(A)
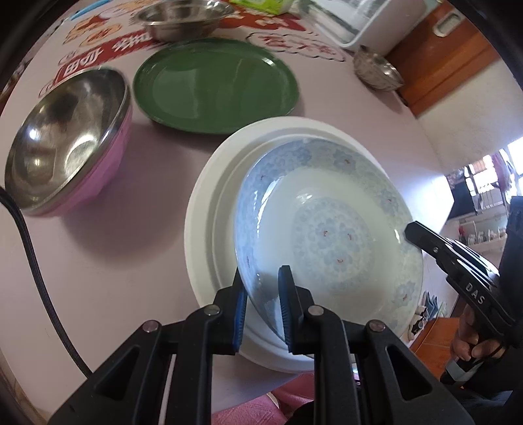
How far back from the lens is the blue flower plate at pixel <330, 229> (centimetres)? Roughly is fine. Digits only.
16
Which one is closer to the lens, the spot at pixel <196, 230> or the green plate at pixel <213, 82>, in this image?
spot at pixel <196, 230>
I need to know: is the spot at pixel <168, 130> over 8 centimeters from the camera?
yes
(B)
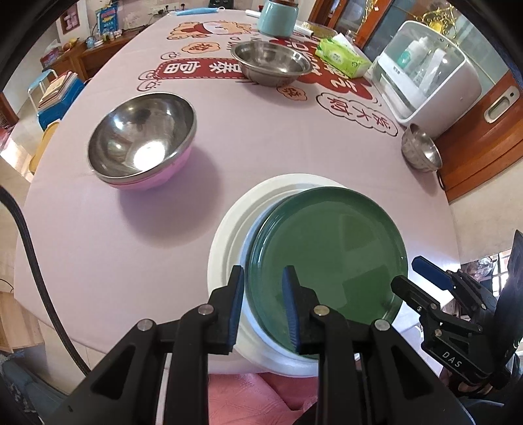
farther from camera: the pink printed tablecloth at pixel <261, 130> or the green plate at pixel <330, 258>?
pink printed tablecloth
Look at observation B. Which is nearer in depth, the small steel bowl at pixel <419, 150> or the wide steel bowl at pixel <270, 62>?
small steel bowl
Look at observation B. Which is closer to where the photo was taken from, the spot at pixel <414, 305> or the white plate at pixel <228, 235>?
spot at pixel <414, 305>
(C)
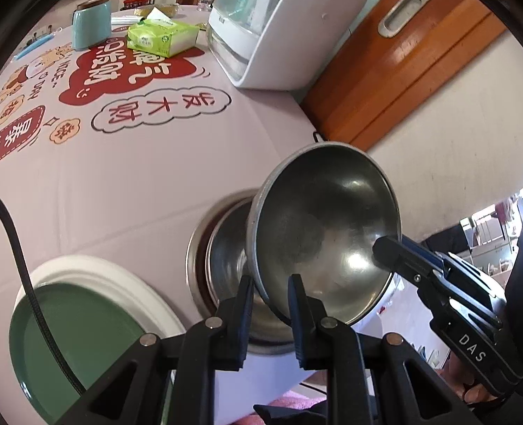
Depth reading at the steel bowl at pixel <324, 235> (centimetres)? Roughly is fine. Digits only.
15
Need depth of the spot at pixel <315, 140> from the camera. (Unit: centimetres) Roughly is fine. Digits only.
35
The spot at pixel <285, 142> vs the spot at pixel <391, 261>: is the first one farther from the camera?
yes
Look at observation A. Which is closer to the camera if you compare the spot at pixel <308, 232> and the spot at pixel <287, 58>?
spot at pixel <308, 232>
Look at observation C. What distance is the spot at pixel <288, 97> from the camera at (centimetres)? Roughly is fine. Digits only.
39
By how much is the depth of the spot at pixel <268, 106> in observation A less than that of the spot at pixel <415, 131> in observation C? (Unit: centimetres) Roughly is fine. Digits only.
5
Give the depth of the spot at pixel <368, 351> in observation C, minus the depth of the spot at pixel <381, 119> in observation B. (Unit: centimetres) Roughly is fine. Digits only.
-30
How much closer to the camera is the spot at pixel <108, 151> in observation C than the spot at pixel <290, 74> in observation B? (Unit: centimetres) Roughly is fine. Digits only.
4
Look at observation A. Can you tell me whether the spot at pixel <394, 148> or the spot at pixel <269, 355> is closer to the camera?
spot at pixel <269, 355>
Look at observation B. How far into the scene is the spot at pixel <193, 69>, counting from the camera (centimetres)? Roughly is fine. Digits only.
29
